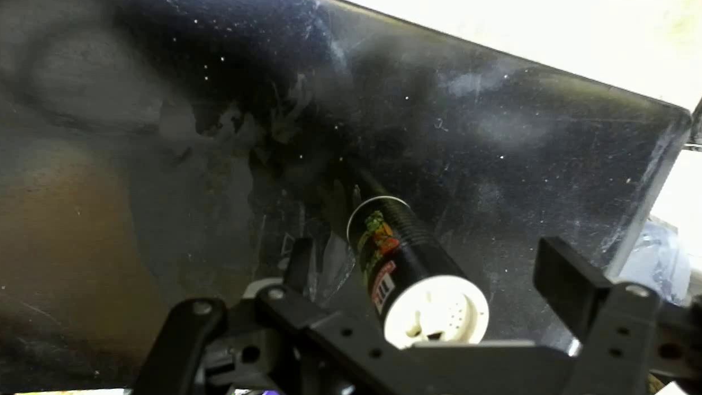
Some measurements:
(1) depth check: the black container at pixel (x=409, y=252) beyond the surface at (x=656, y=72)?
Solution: No.
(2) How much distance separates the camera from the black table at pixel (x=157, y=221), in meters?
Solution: 0.200 meters.
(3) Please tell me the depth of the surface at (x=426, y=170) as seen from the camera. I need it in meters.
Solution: 0.222 meters.
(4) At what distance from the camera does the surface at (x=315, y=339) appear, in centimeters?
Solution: 8.9 centimeters.
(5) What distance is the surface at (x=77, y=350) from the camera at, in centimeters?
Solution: 21.5 centimeters.
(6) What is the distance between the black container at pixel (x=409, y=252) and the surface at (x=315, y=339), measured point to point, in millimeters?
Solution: 83 millimeters.
